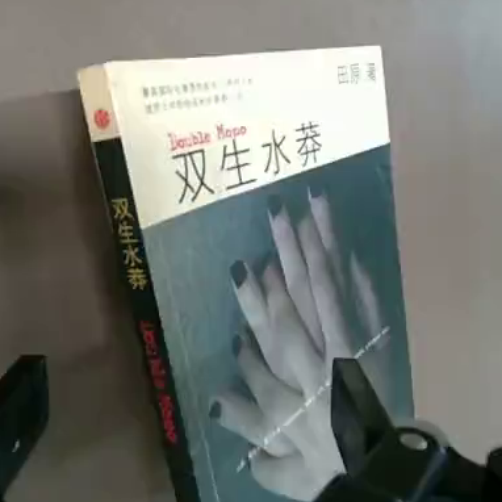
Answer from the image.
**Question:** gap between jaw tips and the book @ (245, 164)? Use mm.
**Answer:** approximately 74 mm

